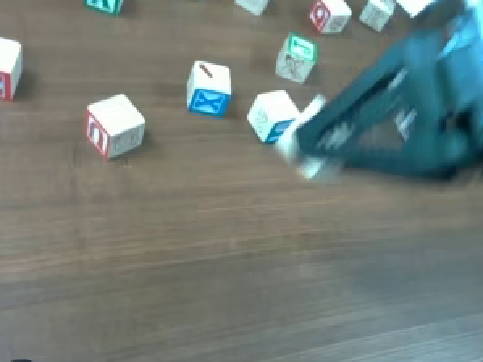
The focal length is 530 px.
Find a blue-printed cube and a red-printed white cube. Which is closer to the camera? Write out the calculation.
Blue-printed cube: pixel (209, 92), depth ≈ 42.5 cm
Red-printed white cube: pixel (330, 12), depth ≈ 55.5 cm
Depths: 42.5 < 55.5
Closer to the camera: blue-printed cube
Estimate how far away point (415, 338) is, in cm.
40.8
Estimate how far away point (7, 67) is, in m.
0.355
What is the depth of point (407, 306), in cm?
42.3
